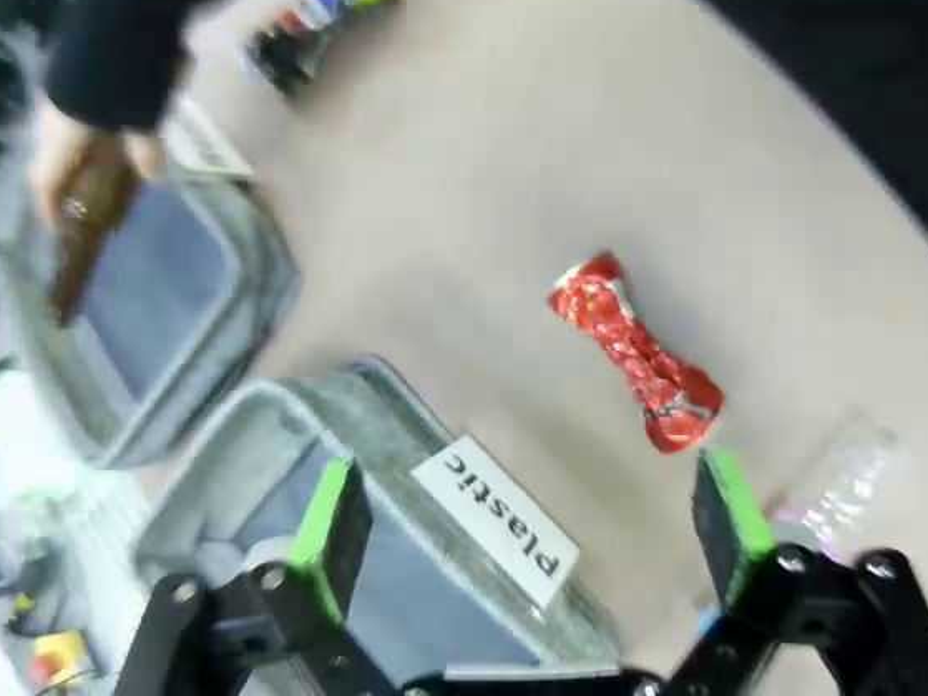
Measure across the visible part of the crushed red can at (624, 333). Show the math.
Real span ≈ 12.1 cm
Edge pixels: (576, 268), (703, 439)
Apparent span = sqrt((703 - 576)^2 + (439 - 268)^2) = 213 px
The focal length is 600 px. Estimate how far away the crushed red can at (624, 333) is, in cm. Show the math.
Depth = focal length * real span / apparent span = 600 * 12.1 / 213 = 34.1 cm
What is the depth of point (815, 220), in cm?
36.7
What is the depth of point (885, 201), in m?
0.36
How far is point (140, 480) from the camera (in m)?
0.45
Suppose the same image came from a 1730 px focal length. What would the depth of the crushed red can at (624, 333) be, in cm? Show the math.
Depth = focal length * real span / apparent span = 1730 * 12.1 / 213 = 98.3 cm
